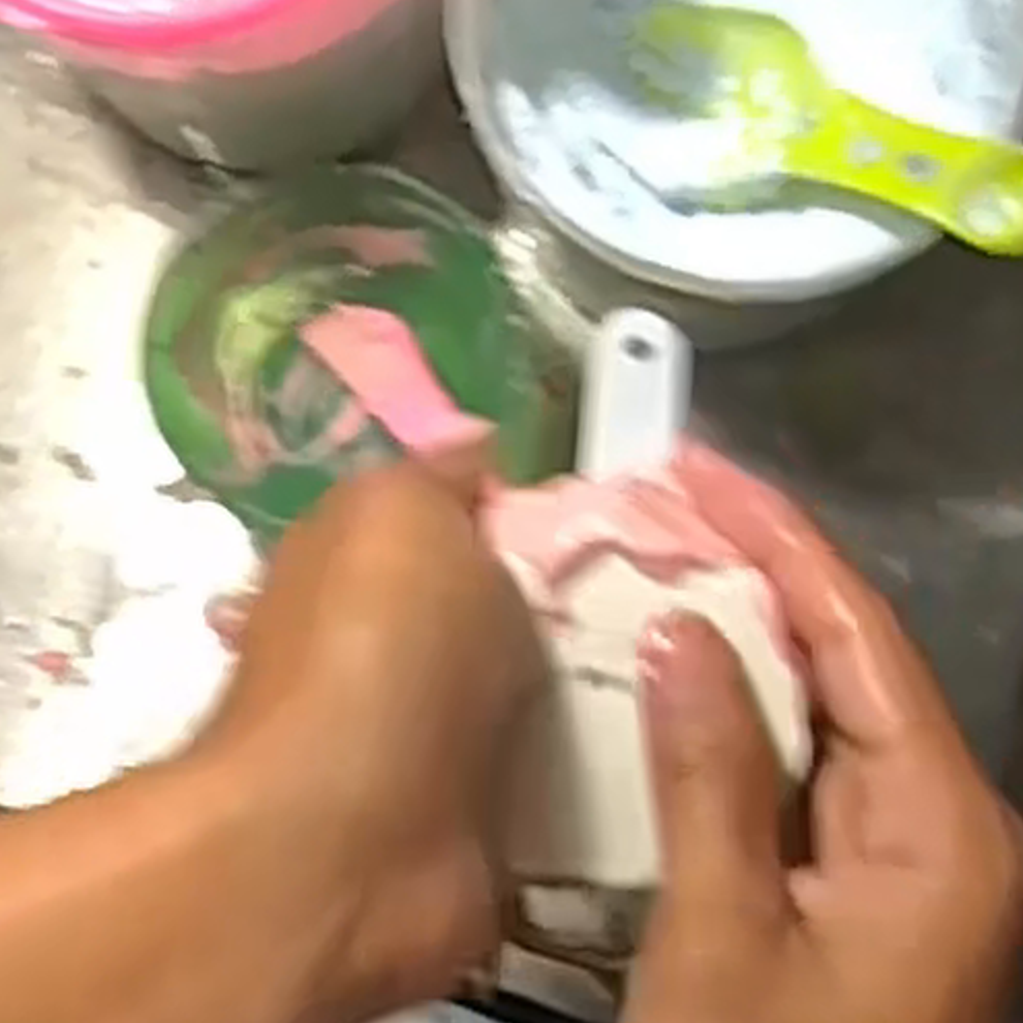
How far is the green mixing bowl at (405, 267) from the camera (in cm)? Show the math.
Opposite edges: (141, 358), (572, 358)
Actual size ≈ 14.5 cm
Apparent size = 572 − 141 = 431 px
Focal length ≈ 1630 px
Depth = focal length × actual size ÷ apparent size = 1630 × 14.5 ÷ 431 = 54.8 cm
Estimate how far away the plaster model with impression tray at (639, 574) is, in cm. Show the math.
Opposite edges: (610, 316), (650, 890)
Actual size ≈ 12.1 cm
Apparent size = √((650 − 610)² + (890 − 316)²) = 575 px
Depth = focal length × actual size ÷ apparent size = 1630 × 12.1 ÷ 575 = 34.3 cm
